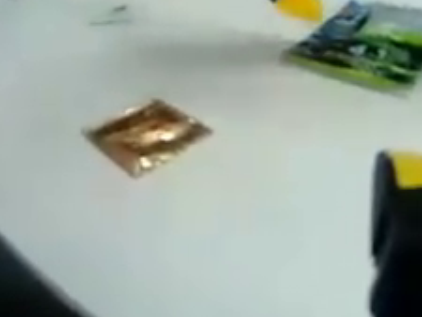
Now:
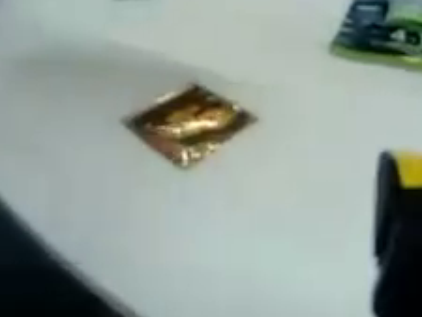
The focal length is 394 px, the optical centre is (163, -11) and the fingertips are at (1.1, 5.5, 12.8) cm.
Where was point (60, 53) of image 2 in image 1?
[38, 73]
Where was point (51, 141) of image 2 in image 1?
[21, 152]
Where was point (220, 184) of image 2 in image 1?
[173, 194]
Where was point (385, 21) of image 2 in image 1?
[352, 36]
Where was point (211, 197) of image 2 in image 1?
[159, 203]
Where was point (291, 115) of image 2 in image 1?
[245, 127]
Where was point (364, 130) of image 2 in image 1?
[312, 141]
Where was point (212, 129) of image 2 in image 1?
[167, 141]
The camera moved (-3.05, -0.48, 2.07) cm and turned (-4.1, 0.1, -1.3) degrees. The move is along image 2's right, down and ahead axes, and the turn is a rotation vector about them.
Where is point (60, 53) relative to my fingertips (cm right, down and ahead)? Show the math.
Match in image 1: (38, 73)
Lens distortion: too large to triangulate
Depth ≈ 34.5 cm
Right of the camera ≈ -9.3 cm
Down from the camera ≈ 5.8 cm
Offset = (right, down, depth) - fingertips = (-9.3, 5.8, 34.5) - (1.1, 5.5, 12.8) = (-10.4, 0.3, 21.7) cm
Between the fingers? no
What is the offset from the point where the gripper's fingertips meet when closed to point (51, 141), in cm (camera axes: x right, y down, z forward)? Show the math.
Match in image 1: (21, 152)
Lens distortion: too large to triangulate
Depth ≈ 23.4 cm
Right of the camera ≈ -7.3 cm
Down from the camera ≈ 9.9 cm
Offset = (right, down, depth) - fingertips = (-7.3, 9.9, 23.4) - (1.1, 5.5, 12.8) = (-8.4, 4.4, 10.6) cm
Between the fingers? no
